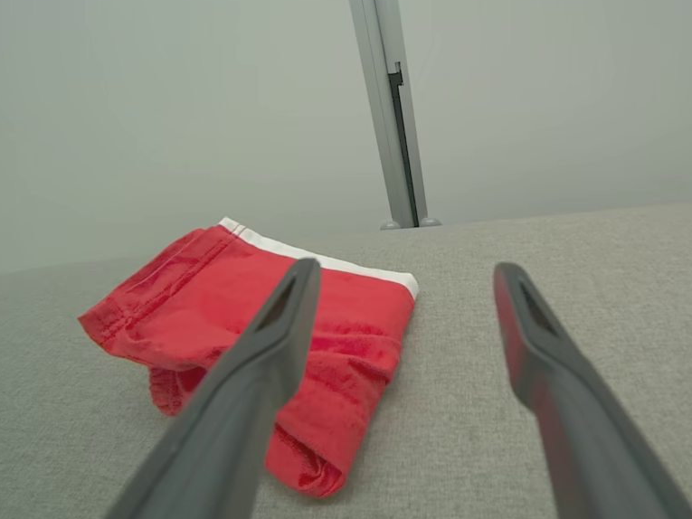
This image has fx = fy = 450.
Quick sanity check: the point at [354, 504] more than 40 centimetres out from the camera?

No.

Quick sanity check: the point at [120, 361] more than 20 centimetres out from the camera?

Yes.

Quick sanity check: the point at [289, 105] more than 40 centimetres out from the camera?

Yes.

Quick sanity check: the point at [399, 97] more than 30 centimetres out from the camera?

Yes.

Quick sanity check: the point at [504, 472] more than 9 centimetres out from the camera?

Yes.

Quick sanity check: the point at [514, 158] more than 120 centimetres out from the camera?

No.

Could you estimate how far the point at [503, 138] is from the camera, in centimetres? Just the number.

65.0

